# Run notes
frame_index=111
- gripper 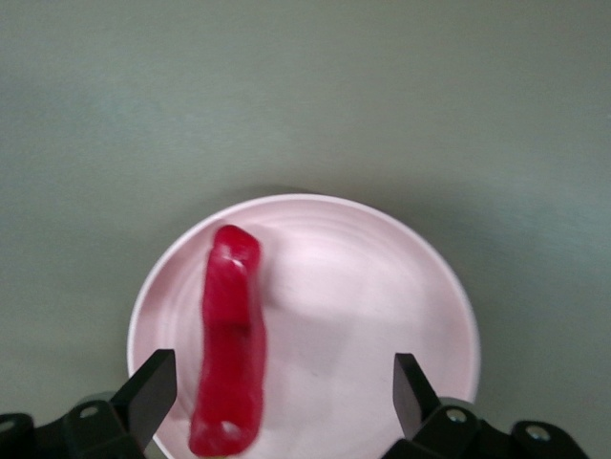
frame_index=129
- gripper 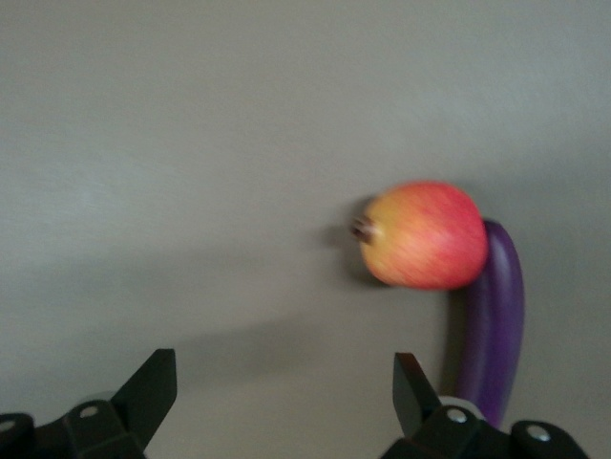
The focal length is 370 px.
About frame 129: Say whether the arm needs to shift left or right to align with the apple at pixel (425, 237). The apple at pixel (425, 237)? right.
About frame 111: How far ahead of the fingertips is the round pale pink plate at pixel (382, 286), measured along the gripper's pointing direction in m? Roughly 0.062m.
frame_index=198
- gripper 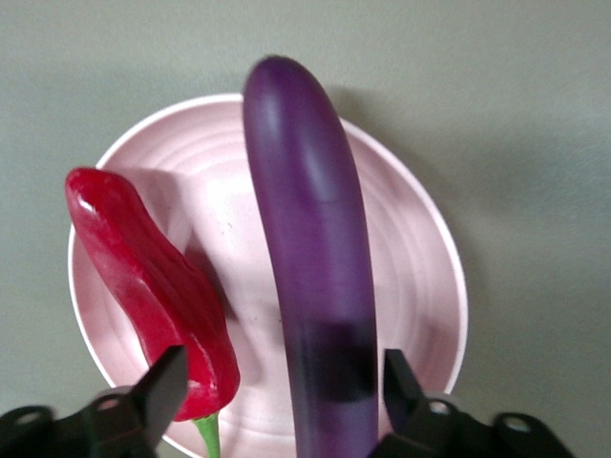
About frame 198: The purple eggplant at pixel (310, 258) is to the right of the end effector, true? Yep.
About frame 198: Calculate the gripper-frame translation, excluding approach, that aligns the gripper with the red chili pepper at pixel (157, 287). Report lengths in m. Needs 0.057m to the left and 0.038m up to point at the red chili pepper at pixel (157, 287).
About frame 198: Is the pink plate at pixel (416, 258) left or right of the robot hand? For the pink plate at pixel (416, 258), it's right.
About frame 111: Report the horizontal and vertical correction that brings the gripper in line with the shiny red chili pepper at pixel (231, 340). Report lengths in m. Jog 0.029m to the left and 0.005m up.
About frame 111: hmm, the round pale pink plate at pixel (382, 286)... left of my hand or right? From what I can see, right.
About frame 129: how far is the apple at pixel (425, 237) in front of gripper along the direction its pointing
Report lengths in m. 0.055m in the pointing direction.
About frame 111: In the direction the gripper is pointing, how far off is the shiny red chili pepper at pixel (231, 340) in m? Around 0.026m forward.
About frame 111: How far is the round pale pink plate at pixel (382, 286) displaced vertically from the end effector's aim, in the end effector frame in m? Nudge it 0.025m up.
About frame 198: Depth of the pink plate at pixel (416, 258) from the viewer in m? Close to 0.162m.
